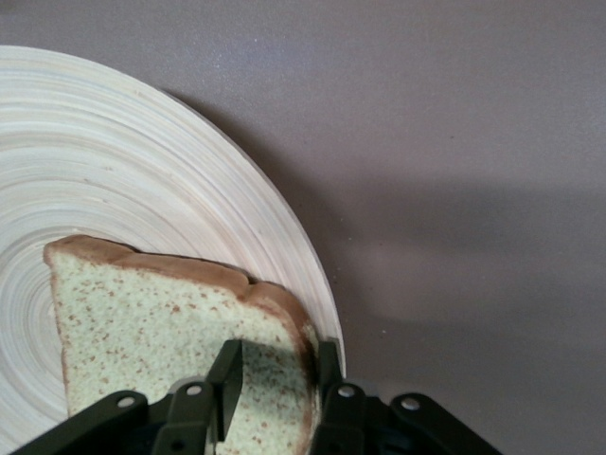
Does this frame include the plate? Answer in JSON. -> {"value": true}
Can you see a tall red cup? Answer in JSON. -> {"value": false}
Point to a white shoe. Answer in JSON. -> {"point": null}
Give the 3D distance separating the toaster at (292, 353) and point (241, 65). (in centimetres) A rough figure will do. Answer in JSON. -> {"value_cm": null}
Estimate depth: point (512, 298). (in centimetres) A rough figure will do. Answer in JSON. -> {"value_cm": 19}
